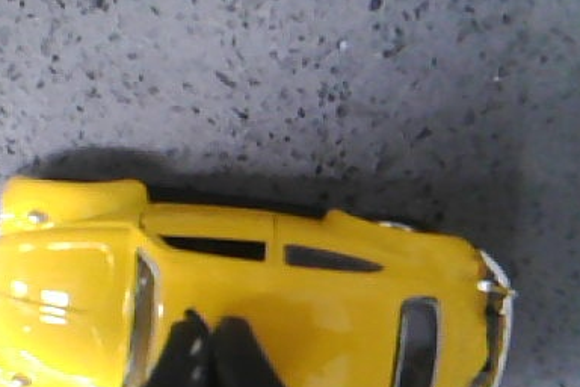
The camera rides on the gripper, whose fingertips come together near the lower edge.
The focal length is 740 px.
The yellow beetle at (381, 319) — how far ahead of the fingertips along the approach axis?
1.6 cm
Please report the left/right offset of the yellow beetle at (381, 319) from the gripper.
right: 2.9 cm
